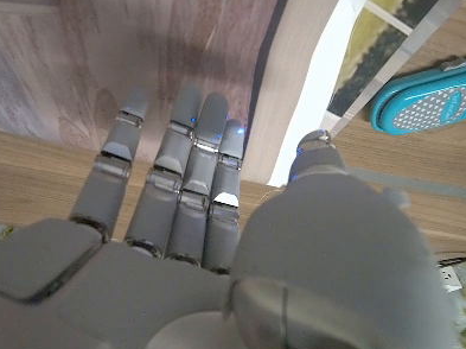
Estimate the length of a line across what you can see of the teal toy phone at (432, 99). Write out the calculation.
Physical span ≈ 5.3 cm
Opposite edges: (423, 71), (441, 125)
Span in the image = sqrt((441 - 423)^2 + (125 - 71)^2) = 57 px
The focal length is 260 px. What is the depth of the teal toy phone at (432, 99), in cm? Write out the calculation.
Distance = focal length * physical span / span in the image = 260 * 5.3 / 57 = 24.2 cm
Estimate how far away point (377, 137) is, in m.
0.310
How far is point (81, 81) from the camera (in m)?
0.216
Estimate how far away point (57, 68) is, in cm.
20.7
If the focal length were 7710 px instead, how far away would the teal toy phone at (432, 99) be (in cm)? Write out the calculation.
Distance = focal length * physical span / span in the image = 7710 * 5.3 / 57 = 716.9 cm
